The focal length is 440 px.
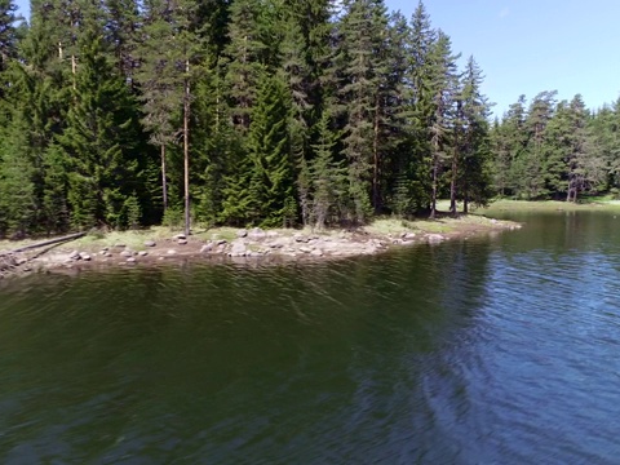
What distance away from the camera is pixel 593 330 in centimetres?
1992

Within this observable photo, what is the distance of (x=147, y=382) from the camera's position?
14.6m

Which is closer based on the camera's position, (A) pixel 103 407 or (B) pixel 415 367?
(A) pixel 103 407

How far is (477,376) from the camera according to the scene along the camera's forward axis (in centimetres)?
1540

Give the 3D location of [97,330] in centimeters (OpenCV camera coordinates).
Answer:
(-964, 442, 1950)

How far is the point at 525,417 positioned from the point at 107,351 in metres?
14.8

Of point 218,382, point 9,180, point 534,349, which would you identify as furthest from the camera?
point 9,180

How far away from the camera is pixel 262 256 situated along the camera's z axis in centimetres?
3754

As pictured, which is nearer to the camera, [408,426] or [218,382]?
[408,426]

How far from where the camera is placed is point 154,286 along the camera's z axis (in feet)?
89.9

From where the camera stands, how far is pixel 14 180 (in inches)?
1478

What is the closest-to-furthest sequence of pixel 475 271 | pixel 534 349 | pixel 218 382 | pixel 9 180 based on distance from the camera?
pixel 218 382 < pixel 534 349 < pixel 475 271 < pixel 9 180

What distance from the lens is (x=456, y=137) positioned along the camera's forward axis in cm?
6153

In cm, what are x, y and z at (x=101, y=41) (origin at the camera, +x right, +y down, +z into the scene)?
(-2008, -1832, 4140)

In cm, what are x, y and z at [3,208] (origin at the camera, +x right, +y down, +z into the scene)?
(-2663, -208, 3695)

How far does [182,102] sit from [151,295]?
63.0 feet

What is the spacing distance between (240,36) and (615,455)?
45.3 m

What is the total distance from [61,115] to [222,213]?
18.4 m

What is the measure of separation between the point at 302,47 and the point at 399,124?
47.0 ft

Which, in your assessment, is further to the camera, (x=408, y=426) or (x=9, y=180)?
(x=9, y=180)

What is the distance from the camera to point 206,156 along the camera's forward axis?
43023 mm

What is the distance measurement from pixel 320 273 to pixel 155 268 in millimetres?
12523

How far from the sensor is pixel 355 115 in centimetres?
4968
